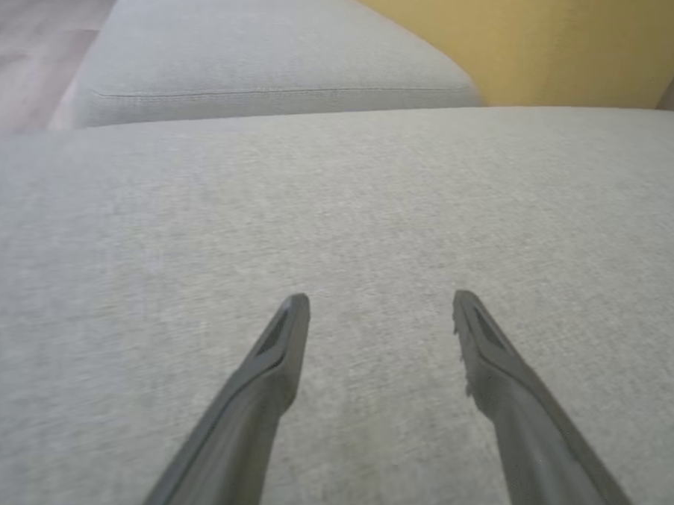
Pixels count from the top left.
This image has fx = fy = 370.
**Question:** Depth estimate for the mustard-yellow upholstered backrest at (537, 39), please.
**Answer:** Roughly 19.4 in.

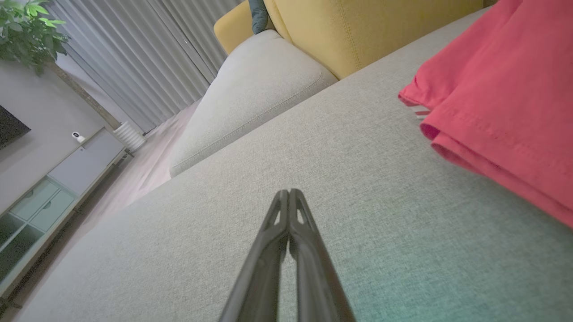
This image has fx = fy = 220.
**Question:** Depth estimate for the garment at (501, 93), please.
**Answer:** Roughly 4.5 in.

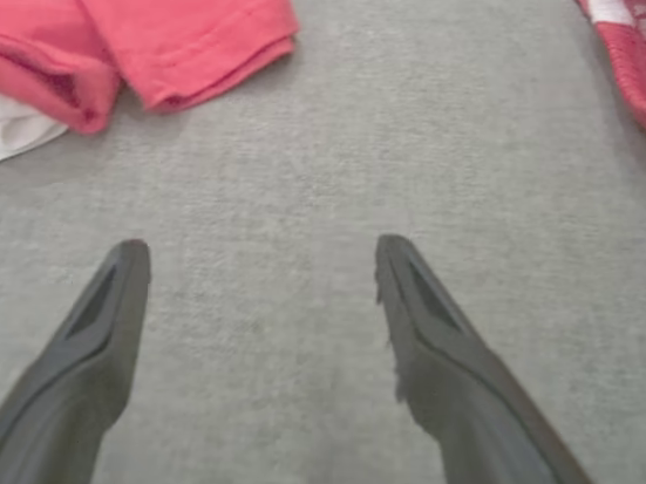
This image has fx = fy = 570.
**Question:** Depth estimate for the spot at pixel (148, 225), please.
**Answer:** Roughly 6.2 in.

